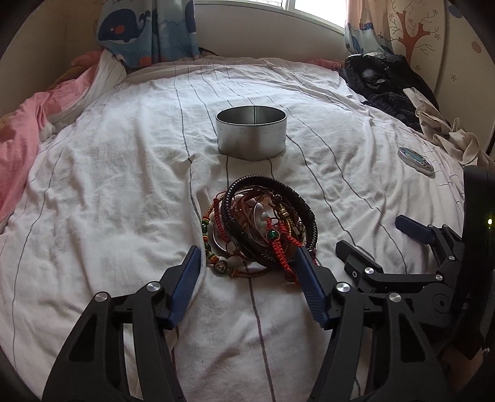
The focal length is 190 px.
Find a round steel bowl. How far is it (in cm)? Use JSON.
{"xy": [251, 133], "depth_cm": 21.7}
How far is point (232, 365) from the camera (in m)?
0.079
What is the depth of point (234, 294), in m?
0.109
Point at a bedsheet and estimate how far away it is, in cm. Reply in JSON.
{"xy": [116, 197], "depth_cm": 16.3}
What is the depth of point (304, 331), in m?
0.093
